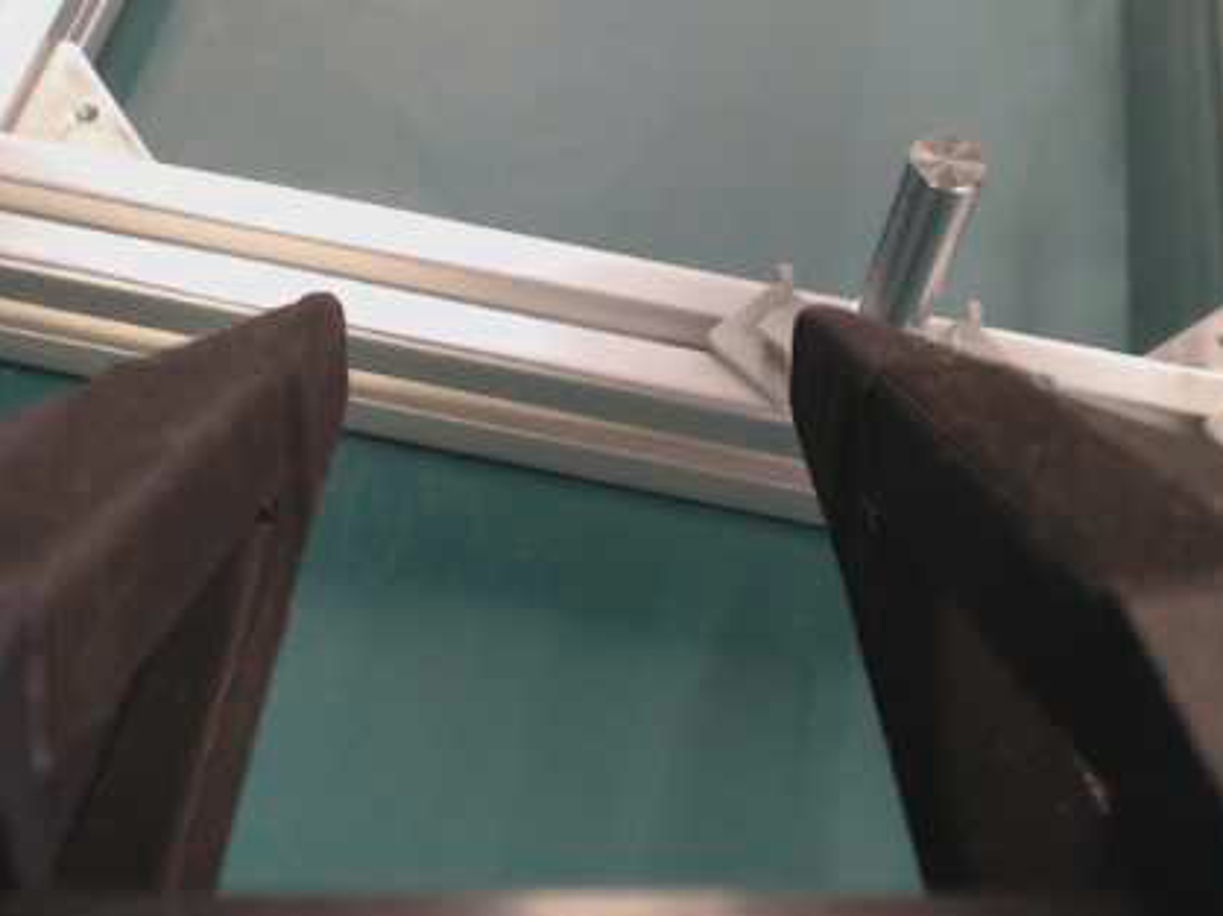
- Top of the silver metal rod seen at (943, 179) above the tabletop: 8.1 cm
